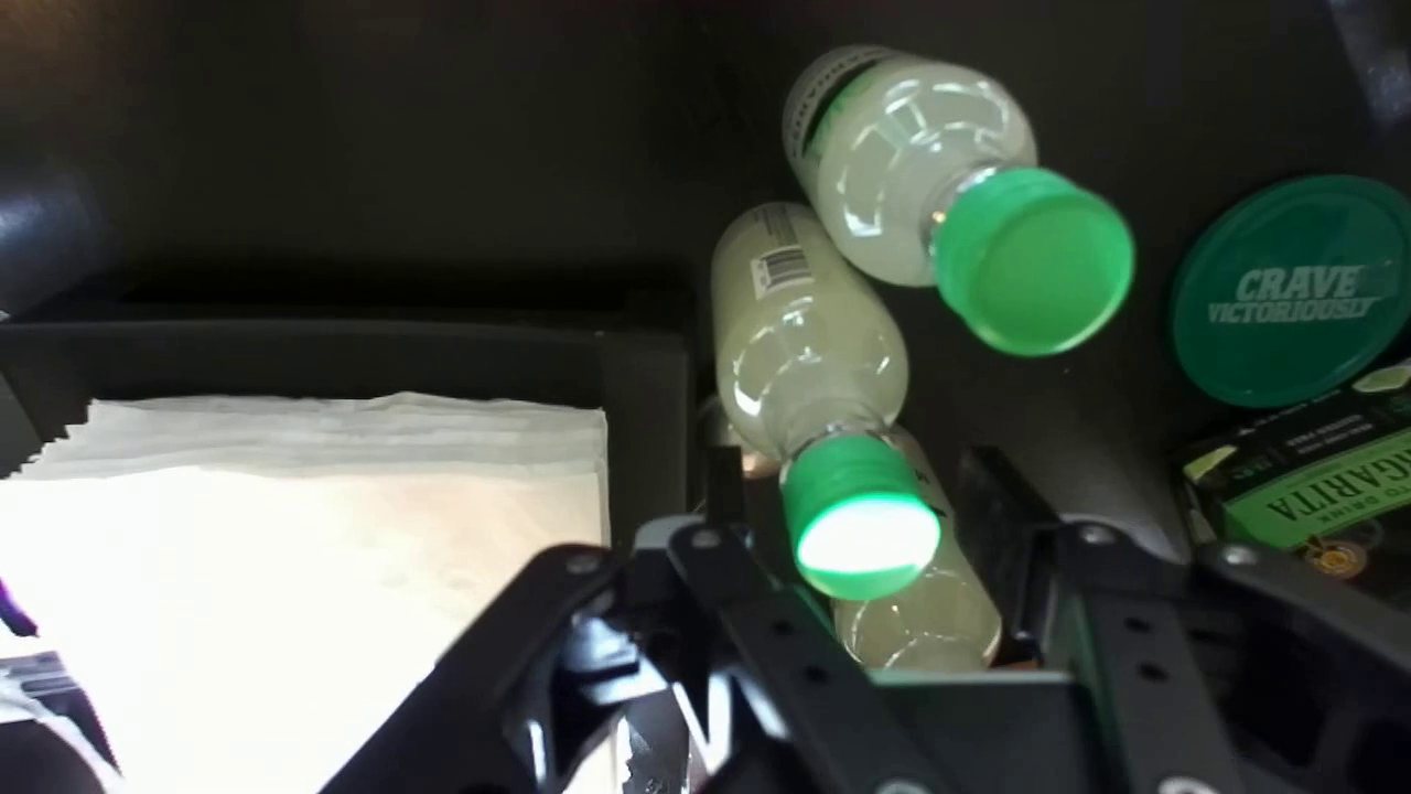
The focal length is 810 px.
The span of the round green lid at <864, 527> from edge to edge is 24 mm.
The depth of the round green lid at <864, 527> is 137 mm.
